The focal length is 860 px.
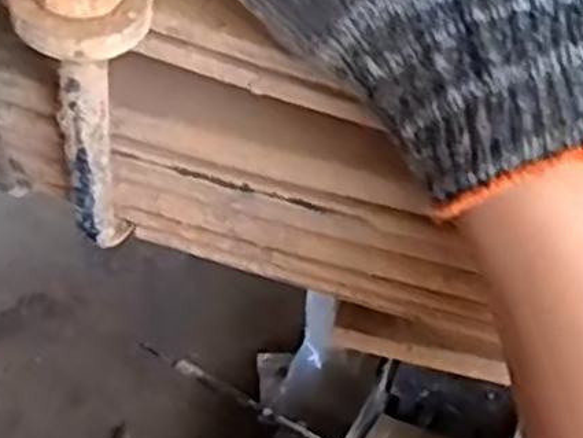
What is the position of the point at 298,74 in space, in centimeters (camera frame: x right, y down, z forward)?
(0.2, -3.9, 24.8)

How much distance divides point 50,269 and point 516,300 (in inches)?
45.24

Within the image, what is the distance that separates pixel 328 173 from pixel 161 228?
7.5 centimetres

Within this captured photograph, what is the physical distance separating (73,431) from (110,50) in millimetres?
935

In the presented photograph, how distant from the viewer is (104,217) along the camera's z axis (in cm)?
29.5

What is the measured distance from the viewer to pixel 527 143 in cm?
18.3

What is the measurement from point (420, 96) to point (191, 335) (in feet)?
3.24

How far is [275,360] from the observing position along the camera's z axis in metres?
1.11

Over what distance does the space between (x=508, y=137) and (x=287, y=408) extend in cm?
89.5

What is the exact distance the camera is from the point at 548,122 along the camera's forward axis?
0.18 meters

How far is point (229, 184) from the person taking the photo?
27.9 cm

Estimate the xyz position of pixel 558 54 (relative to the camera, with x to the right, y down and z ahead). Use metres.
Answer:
(0.057, -0.034, 0.188)

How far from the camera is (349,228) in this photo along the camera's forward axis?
27.4 cm

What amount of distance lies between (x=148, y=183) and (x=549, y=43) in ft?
0.49

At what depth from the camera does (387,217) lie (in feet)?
0.87

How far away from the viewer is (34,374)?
3.761 ft

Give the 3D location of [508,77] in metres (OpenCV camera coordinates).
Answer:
(0.046, -0.029, 0.186)

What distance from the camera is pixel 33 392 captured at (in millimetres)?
1125
